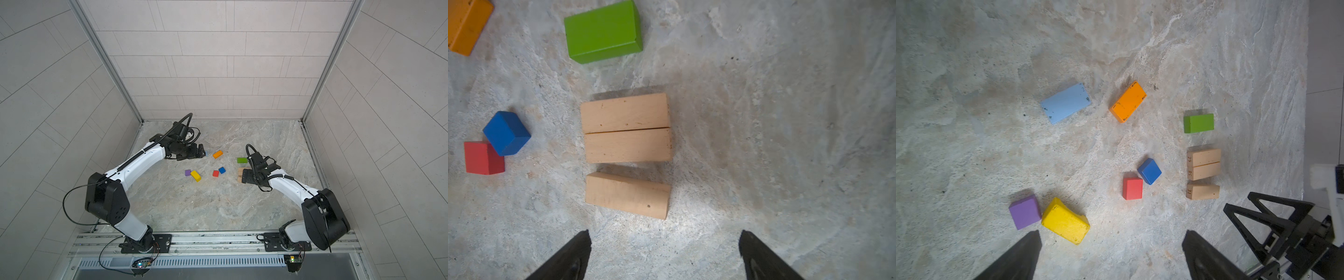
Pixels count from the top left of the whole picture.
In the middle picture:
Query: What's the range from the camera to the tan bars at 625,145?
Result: 5.1 inches
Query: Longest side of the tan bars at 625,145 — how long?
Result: 3.0 inches
